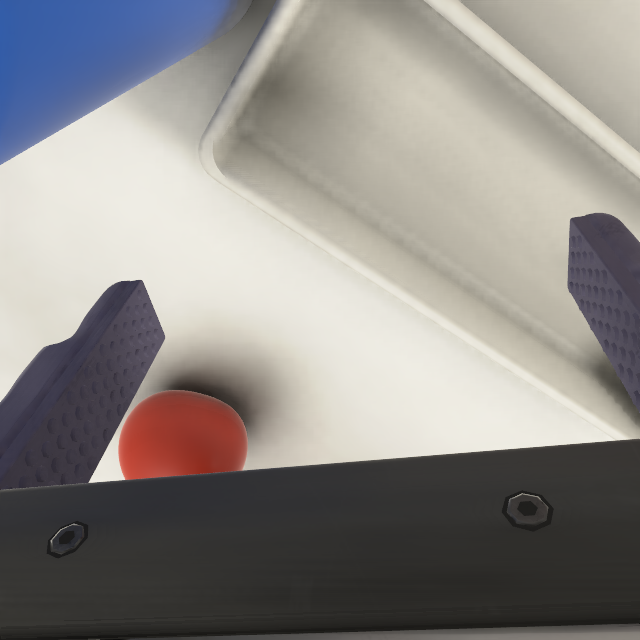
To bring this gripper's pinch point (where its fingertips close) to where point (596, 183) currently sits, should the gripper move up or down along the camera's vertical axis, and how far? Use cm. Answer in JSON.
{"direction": "up", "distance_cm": 4.0}

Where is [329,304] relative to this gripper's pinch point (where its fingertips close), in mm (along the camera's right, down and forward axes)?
(-3, 3, 100)

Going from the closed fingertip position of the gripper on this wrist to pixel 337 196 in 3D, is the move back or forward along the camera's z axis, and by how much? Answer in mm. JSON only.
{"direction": "forward", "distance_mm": 65}

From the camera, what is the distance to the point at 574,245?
0.14 m

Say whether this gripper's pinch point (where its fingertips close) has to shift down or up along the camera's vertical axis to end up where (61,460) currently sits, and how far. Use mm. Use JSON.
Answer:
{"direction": "down", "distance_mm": 37}

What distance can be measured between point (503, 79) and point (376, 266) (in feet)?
0.25

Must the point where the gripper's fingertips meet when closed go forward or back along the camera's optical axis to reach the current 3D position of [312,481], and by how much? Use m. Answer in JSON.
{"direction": "back", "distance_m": 0.087}

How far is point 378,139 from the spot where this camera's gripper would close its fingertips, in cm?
7.9

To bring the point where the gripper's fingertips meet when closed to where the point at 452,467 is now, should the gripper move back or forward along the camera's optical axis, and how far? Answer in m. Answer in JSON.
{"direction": "back", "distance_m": 0.089}

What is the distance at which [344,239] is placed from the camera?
19.4cm

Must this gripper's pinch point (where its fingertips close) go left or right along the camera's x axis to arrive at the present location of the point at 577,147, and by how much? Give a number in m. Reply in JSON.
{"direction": "right", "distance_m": 0.084}

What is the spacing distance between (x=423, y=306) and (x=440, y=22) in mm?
92

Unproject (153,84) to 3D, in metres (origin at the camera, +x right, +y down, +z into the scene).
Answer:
(-0.060, -0.085, 0.207)

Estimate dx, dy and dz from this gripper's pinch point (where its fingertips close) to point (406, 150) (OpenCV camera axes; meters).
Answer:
(0.024, -0.052, 0.056)

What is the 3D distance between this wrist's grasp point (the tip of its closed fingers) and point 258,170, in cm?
6.4

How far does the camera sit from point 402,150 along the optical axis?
0.684 feet

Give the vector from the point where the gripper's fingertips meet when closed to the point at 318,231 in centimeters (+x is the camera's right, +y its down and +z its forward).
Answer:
(-0.8, -1.9, 3.4)

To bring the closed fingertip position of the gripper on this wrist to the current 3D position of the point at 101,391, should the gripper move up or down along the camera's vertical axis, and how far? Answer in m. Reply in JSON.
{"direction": "down", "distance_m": 0.026}

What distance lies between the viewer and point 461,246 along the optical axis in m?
0.23

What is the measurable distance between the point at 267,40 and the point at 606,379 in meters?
0.20
